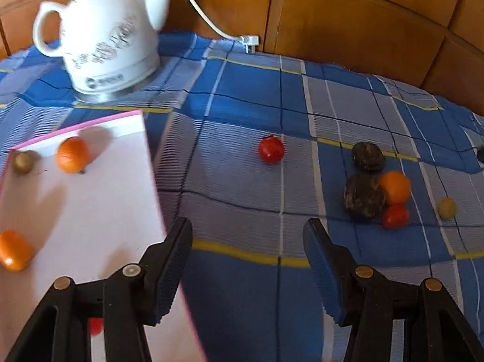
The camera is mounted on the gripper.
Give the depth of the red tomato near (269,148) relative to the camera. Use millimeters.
253 millimeters.
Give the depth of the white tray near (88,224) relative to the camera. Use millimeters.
188 millimeters.
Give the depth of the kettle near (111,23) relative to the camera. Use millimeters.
240 millimeters.
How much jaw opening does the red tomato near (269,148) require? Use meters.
0.027 meters.
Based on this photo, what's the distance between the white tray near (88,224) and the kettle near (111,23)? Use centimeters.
23.6 centimeters.
